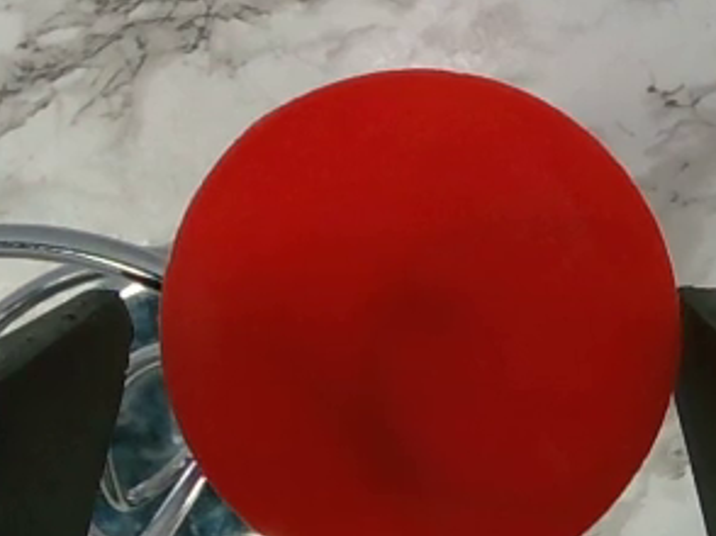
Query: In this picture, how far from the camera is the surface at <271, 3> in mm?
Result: 396 millimetres.
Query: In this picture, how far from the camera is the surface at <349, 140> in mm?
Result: 138 millimetres.
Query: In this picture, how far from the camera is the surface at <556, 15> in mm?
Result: 389 millimetres.
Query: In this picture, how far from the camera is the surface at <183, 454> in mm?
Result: 390 millimetres.
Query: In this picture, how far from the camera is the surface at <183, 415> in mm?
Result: 143 millimetres.
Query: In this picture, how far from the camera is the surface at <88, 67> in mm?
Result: 402 millimetres.
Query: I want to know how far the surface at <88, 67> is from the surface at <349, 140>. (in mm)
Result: 293 millimetres.
